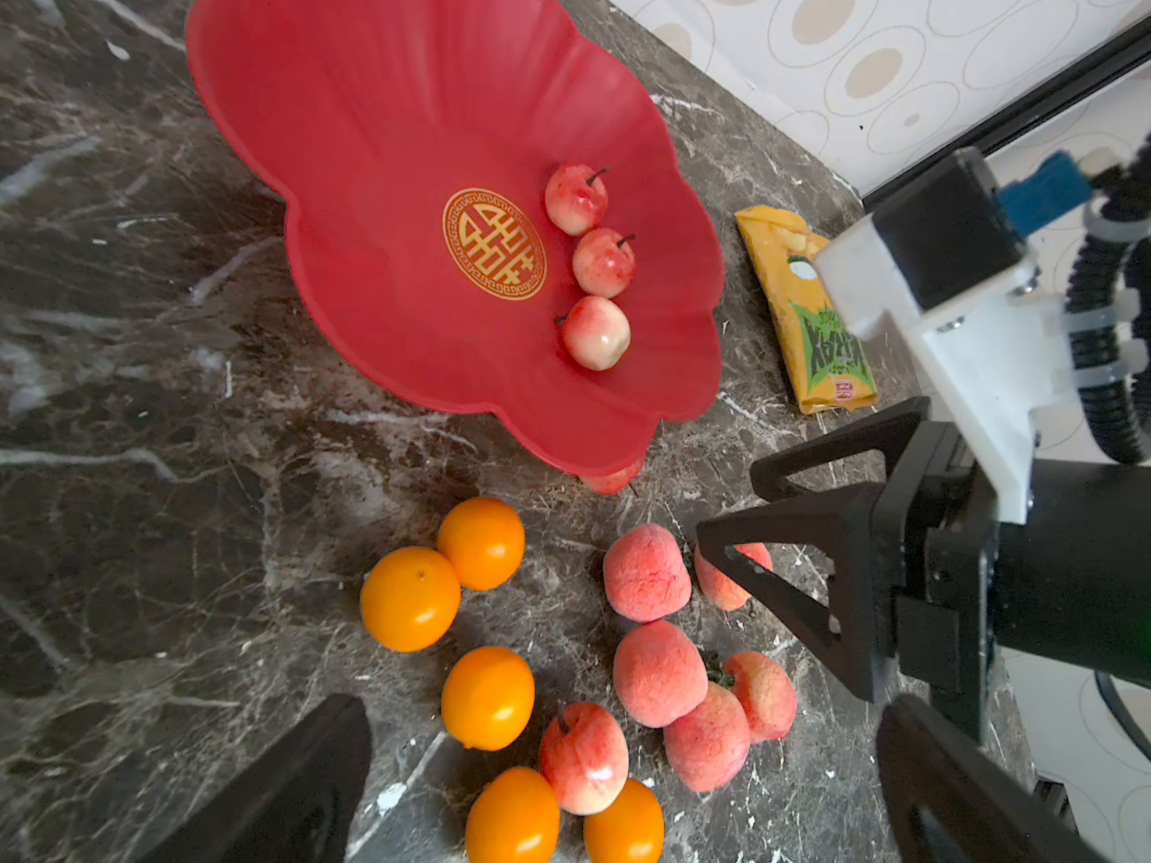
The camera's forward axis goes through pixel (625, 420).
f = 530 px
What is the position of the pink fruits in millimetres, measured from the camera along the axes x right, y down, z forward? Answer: (17, 100, 226)
